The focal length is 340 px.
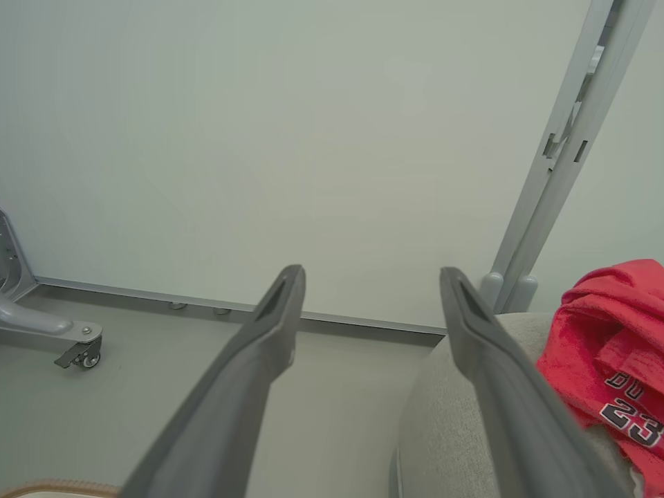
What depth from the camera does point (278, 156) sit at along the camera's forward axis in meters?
0.57

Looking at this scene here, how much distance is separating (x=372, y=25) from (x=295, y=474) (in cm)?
67.4

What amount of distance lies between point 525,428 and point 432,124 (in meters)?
0.53

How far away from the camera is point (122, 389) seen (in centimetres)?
63.9

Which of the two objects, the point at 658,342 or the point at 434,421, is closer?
the point at 658,342

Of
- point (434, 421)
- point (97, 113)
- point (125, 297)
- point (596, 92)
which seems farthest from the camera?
point (125, 297)

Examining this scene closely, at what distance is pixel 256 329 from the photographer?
0.08m

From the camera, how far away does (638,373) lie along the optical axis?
210 mm

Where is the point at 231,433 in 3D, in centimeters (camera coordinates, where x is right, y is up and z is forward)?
(-1.8, -3.4, 6.3)

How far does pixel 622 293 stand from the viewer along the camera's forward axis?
0.23 metres

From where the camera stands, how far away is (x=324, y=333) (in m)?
0.79

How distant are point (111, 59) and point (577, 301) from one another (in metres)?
0.68

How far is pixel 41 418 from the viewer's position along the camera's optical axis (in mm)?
579

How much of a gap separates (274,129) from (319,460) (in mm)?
539

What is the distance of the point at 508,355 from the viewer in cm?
7.1

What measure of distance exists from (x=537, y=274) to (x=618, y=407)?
17.84 inches

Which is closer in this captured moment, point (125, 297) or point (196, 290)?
point (196, 290)

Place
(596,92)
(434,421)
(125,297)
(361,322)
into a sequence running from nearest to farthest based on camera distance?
(434,421) → (596,92) → (361,322) → (125,297)

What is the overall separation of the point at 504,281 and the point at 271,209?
47.0 centimetres

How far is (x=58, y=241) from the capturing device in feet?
2.31

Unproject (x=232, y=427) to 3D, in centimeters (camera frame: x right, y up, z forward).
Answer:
(-1.8, -3.3, 6.3)

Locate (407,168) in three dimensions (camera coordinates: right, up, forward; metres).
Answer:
(0.126, 0.134, 0.555)
